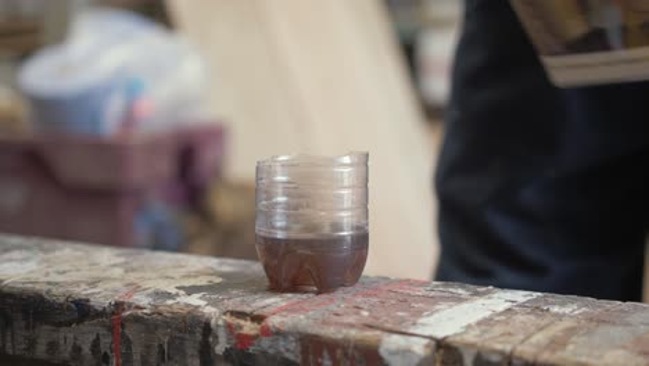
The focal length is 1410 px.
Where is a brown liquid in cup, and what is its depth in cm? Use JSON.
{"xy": [312, 261], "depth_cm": 101.1}
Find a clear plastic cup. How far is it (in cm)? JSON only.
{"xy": [312, 221], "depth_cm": 101.7}
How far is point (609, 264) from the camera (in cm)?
148.1
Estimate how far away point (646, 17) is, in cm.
108.3
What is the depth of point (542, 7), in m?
1.122
